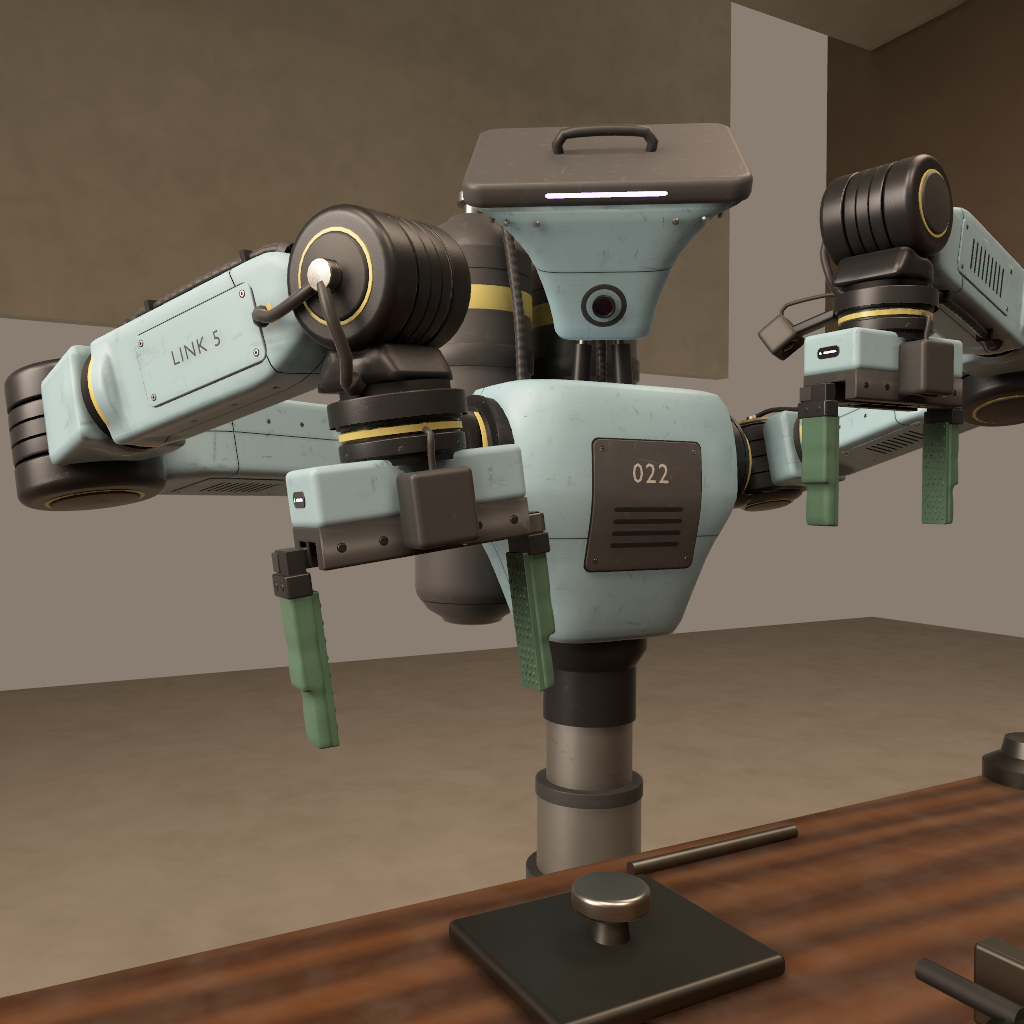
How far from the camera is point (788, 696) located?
5381 mm

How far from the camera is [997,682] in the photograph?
19.107ft

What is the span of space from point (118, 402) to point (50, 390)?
0.08 m

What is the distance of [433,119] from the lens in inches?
354.77

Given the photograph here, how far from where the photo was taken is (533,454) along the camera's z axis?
35.15 inches

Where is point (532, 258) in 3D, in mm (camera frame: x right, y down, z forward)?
(21, -254, 919)

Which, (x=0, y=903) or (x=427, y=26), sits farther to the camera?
(x=427, y=26)

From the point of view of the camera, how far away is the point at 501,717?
4834 mm

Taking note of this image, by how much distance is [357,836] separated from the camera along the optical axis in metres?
3.12

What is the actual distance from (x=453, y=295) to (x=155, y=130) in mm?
8506

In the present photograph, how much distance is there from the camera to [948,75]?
7.57m

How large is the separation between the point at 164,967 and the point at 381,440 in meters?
0.40

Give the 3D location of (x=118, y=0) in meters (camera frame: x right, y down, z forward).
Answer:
(-3.273, -4.254, 7.622)

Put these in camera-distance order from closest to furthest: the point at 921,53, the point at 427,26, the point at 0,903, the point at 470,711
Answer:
the point at 0,903, the point at 470,711, the point at 921,53, the point at 427,26

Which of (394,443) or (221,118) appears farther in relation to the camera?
(221,118)

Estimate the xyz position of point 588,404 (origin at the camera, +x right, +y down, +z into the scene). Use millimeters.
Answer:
(76, -107, 915)

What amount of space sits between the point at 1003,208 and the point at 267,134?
6.21 m

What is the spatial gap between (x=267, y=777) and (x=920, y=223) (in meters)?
3.65

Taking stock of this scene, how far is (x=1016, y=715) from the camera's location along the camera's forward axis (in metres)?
4.93

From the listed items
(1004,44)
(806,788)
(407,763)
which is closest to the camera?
(806,788)

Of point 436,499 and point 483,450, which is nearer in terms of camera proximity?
point 436,499

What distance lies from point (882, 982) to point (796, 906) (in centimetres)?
10.9

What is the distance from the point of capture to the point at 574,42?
978.8 centimetres
